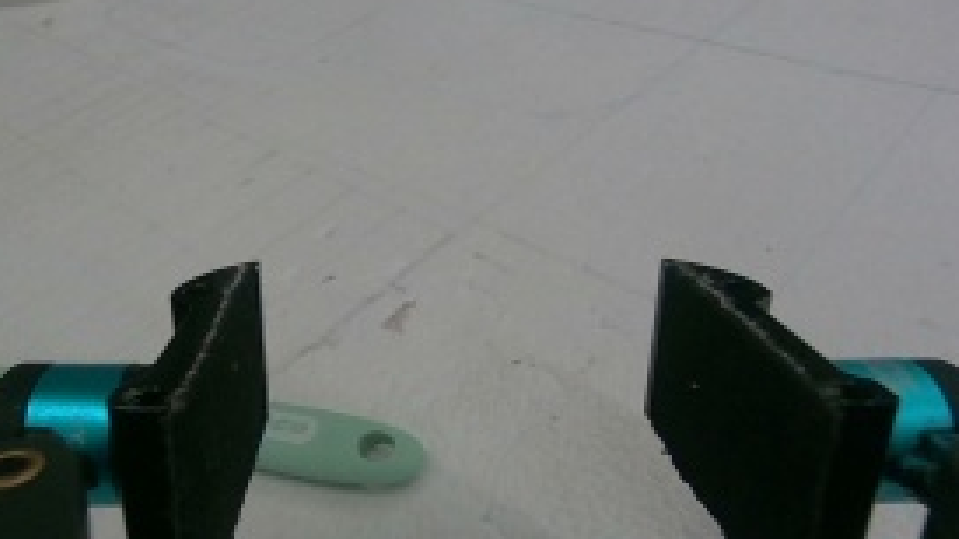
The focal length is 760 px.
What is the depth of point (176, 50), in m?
0.331
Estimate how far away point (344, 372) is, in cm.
16.9
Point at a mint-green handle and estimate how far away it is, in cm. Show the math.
Pixel: (327, 446)
Edge pixels: (337, 482), (350, 417)
Size in pixels = sqrt((350 - 337)**2 + (482 - 417)**2) = 66 px
Real size ~ 1.4 cm
Distance from the camera = focal length * real size / size in pixels = 760 * 1.4 / 66 = 16.1 cm
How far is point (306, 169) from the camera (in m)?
0.237
